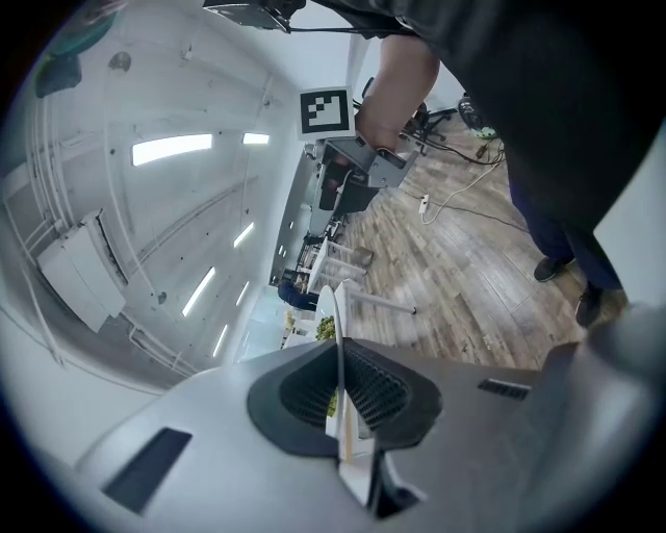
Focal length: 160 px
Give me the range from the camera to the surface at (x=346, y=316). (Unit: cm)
Around 89.3cm
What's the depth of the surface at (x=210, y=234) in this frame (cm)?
Around 344.4cm
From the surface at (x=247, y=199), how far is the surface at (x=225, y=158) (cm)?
Around 188.2cm
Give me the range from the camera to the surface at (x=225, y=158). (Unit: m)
Around 2.683m
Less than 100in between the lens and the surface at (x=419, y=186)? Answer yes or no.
Yes
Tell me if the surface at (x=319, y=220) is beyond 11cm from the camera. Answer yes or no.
Yes
